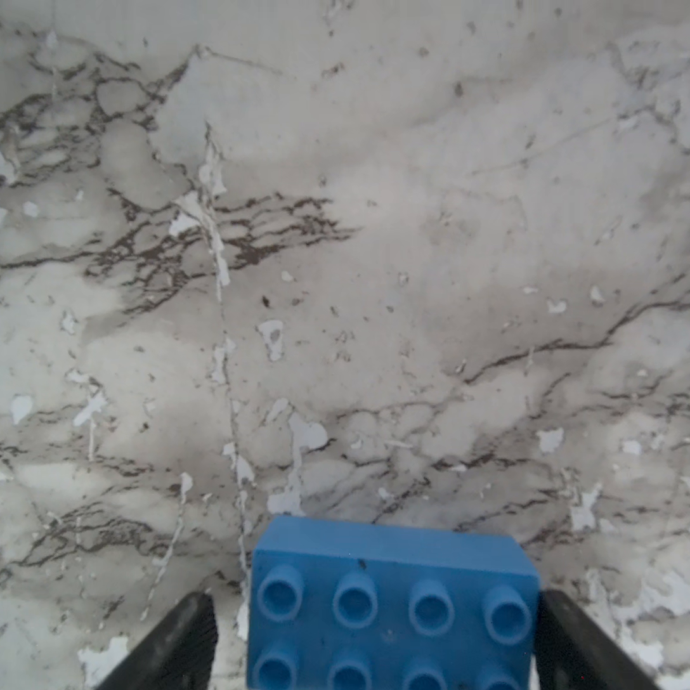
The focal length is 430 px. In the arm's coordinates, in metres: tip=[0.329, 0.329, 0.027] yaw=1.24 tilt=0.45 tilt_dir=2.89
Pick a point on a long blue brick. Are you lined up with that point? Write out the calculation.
Long blue brick: pixel (394, 633)
Where the gripper would land: (365, 622)
Error right in the picture ≈ 0.007 m
Error up in the picture ≈ -0.001 m
Picture right, in the arm's axes = (cos(yaw), sin(yaw)) = (cos(1.24), sin(1.24)) = (0.325, 0.946)
Picture up, in the arm's axes = (-sin(yaw), cos(yaw)) = (-0.946, 0.325)
Move = error right * picture right + error up * picture up = 0.007 * (0.325, 0.946) + (-0.001) * (-0.946, 0.325) = (0.003, 0.006) m
Target = tip + move = (0.329, 0.329) + (0.003, 0.006) = (0.332, 0.335) m
Length of the move = sqrt(0.003^2 + 0.006^2) = 0.007 m
Lined up (within 0.02 m)? 0.007 < 0.02, so yes
